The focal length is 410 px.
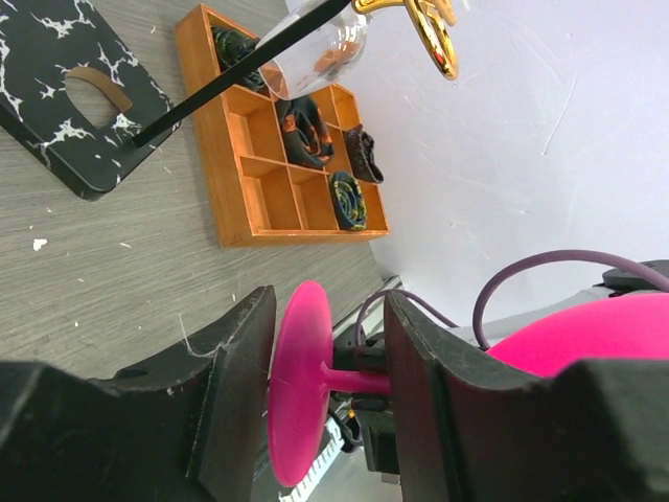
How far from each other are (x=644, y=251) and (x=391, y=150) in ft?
1.40

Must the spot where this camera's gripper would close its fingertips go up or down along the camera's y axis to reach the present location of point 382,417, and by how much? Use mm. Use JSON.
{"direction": "down", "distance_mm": 46}

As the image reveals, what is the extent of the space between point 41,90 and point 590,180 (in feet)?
2.23

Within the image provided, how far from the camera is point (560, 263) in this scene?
2.195 ft

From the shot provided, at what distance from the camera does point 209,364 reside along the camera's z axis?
80 millimetres

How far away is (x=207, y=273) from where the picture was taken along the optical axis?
0.41m

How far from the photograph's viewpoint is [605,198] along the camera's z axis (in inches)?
24.02

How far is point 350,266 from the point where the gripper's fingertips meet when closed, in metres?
0.51

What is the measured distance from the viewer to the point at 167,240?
381mm

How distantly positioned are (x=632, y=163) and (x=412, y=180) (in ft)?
1.07

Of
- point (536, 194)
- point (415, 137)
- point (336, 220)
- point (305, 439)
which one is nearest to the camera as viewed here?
point (305, 439)

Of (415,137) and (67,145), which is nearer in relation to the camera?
(67,145)

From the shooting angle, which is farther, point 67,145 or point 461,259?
point 461,259

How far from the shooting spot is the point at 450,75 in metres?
0.15

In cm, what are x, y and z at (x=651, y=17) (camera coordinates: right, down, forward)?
(42.1, -31.2, 53.9)

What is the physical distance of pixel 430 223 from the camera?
0.74 meters

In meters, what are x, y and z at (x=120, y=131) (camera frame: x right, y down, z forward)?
(-0.182, -0.103, 0.345)

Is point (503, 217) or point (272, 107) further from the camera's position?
point (503, 217)

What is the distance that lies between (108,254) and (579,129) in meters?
0.64

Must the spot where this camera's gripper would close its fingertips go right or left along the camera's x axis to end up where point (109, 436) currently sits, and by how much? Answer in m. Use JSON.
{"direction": "left", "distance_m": 0.023}

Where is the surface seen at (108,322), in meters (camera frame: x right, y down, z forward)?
(-0.176, 0.054, 0.315)

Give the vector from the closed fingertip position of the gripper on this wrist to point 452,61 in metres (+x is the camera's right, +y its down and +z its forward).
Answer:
(0.048, -0.091, 0.008)

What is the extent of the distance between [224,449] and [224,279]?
1.179ft

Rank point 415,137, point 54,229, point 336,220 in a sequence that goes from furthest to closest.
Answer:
point 415,137 → point 336,220 → point 54,229

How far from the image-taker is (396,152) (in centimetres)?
73.3

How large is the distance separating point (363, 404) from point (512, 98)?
2.066 feet

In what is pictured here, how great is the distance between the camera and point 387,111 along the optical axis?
0.72 metres
